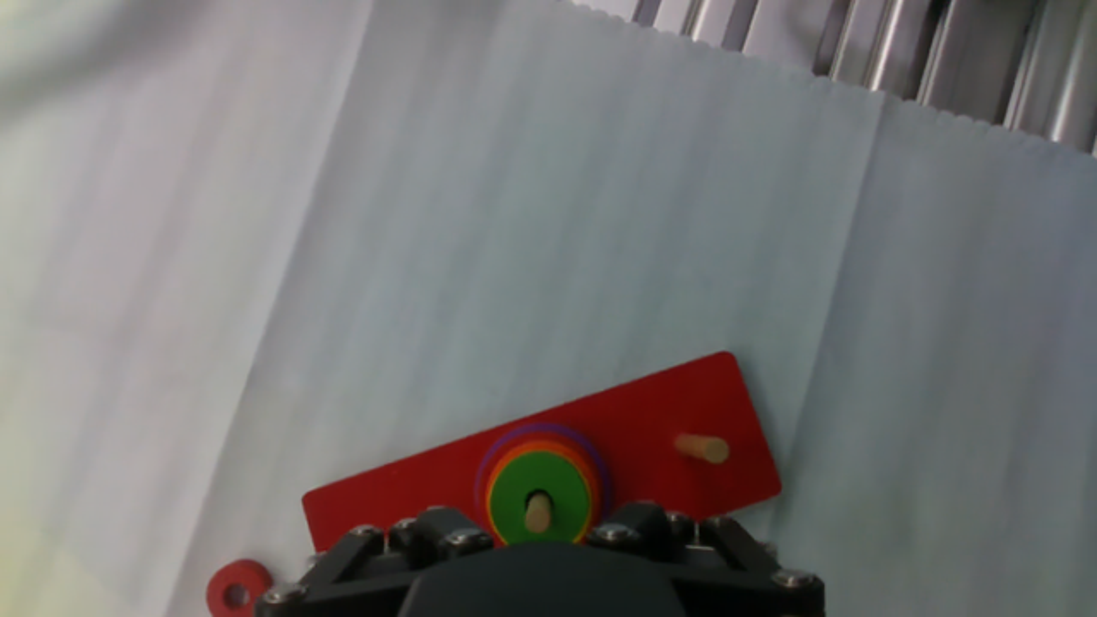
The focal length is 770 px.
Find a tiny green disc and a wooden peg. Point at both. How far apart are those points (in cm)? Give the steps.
Tiny green disc: pixel (542, 472), depth ≈ 27.0 cm
Wooden peg: pixel (698, 446), depth ≈ 25.7 cm
Difference across the image ≈ 5.3 cm
Depth difference = 27.0 − 25.7 = 1.3 cm
Total distance = √(difference across the image² + depth difference²) = √(5.3² + 1.3²) = 5.5 cm
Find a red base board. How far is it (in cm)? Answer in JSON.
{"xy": [691, 400], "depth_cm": 30.5}
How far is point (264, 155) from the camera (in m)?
0.327
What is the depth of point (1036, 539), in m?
0.311
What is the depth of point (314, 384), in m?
0.317
